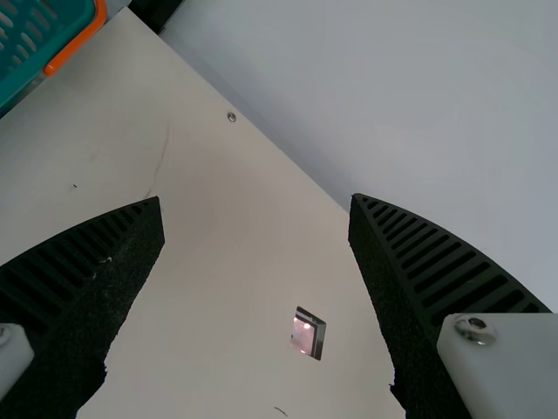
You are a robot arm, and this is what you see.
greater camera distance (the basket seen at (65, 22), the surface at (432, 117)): the surface at (432, 117)
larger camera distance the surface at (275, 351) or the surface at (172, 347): the surface at (275, 351)
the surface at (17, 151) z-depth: 26.9 centimetres
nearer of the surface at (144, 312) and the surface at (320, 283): the surface at (144, 312)
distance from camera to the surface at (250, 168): 45.0 centimetres
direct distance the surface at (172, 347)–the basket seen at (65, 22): 30.5 centimetres
